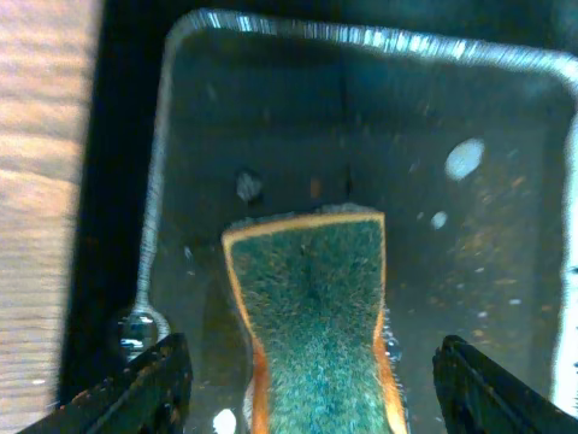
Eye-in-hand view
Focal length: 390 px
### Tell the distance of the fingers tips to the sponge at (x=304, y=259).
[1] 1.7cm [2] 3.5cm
[2] 3.5cm

